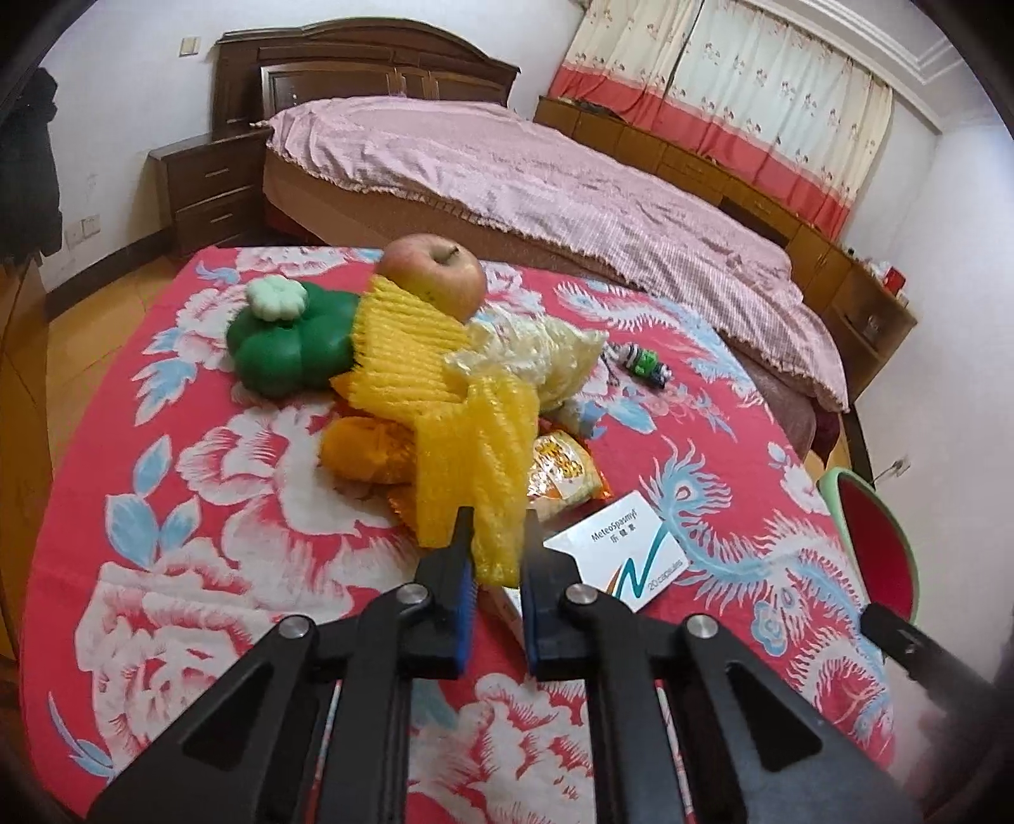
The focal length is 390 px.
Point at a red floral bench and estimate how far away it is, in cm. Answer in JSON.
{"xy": [210, 482], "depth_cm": 14.9}
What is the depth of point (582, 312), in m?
0.336
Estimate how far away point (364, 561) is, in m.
0.150
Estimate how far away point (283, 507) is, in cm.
15.5
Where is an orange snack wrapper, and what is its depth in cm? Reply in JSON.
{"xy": [564, 469], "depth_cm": 18.2}
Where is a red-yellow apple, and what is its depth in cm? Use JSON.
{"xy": [435, 273], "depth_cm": 21.0}
